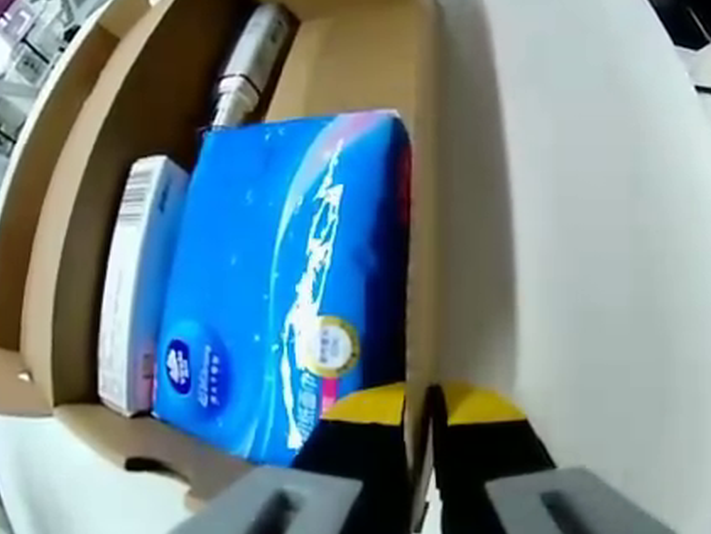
**Report the depth value at the point at (164, 186). [inches]**
6 inches

**Give me the range from the camera to the point at (267, 347). [inches]**
4 inches

**The point at (630, 362) is how far from the camera in inches?**
5 inches

**The point at (232, 326) and the point at (402, 27): which one is nearer to the camera?**
the point at (232, 326)

**Can you measure the point at (267, 347) to the point at (451, 387) in inches?**
2 inches

**Is the point at (694, 281) less than 10 inches out from the lens? Answer yes or no.**
yes

**Not the pixel distance, the real one: how far is the point at (630, 362) from the point at (694, 281) in inches?**
2 inches

